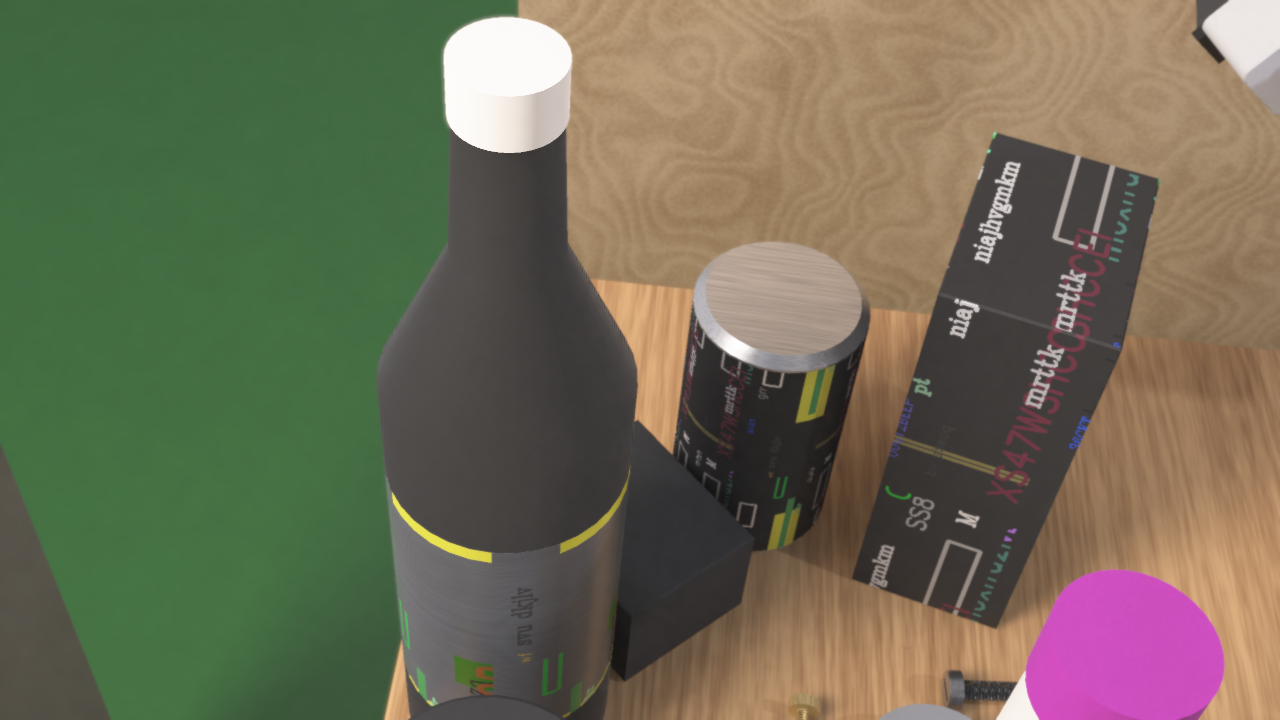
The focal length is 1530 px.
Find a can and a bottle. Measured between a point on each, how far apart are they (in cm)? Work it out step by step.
Can: pixel (770, 383), depth ≈ 55.1 cm
Bottle: pixel (507, 407), depth ≈ 41.2 cm
Difference in the image plane ≈ 8.3 cm
Depth difference = 55.1 - 41.2 = 13.9 cm
Distance = sqrt(difference in the image plane^2 + depth difference^2) = sqrt(8.3^2 + 13.9^2) = 16.2 cm
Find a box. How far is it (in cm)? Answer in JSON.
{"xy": [1007, 375], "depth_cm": 51.7}
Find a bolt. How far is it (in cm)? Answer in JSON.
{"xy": [972, 689], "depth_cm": 58.7}
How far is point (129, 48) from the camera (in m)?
1.92
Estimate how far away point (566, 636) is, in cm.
49.5
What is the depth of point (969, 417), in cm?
53.8
